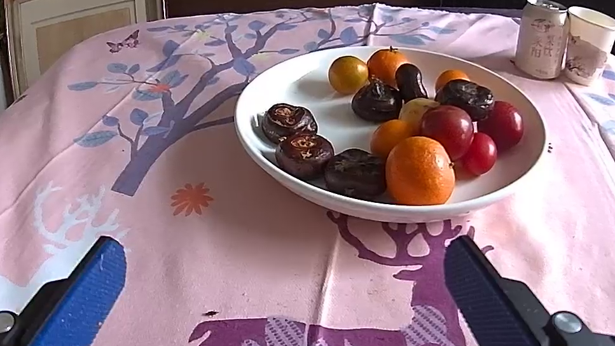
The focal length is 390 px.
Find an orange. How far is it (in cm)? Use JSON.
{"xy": [418, 168], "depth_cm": 21.4}
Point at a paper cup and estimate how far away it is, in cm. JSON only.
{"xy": [591, 30], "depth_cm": 33.8}
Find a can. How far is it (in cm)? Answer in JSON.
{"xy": [542, 27], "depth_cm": 37.2}
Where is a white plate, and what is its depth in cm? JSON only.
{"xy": [297, 82], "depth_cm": 38.2}
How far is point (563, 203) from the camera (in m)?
0.24
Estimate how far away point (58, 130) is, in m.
0.36
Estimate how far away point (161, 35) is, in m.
0.57
